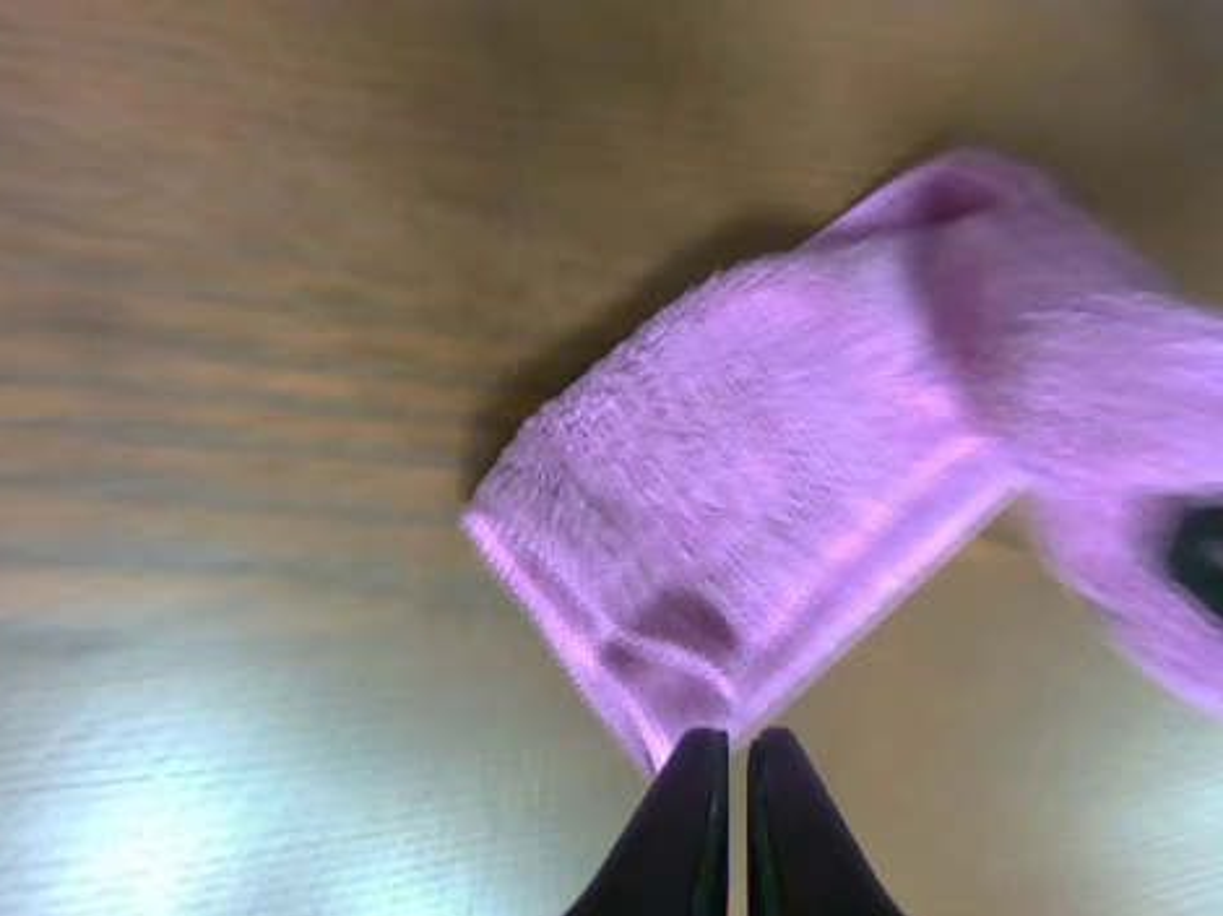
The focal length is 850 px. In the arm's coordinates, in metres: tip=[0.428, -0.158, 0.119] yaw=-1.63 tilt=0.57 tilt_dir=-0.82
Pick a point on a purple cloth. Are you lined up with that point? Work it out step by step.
Purple cloth: at (948, 363)
Going straight down, the gripper lands at: (527, 581)
Offset right in the picture ≈ 0.115 m
Offset up in the picture ≈ 0.056 m
Picture right, in the arm's axes = (cos(yaw), sin(yaw)) = (cos(-1.63), sin(-1.63)) = (-0.059, -0.998)
Picture up, in the arm's axes = (-sin(yaw), cos(yaw)) = (0.998, -0.059)
Move = offset right × picture right + offset up × picture up = 0.115 × (-0.059, -0.998) + 0.056 × (0.998, -0.059) = (0.049, -0.118) m
New position = tip + move = (0.428, -0.158) + (0.049, -0.118) = (0.477, -0.276) m
Distance to move = √(0.049² + (-0.118)²) = 0.128 m
Lined up (within 0.02 m)? 0.128 ≥ 0.02, so no
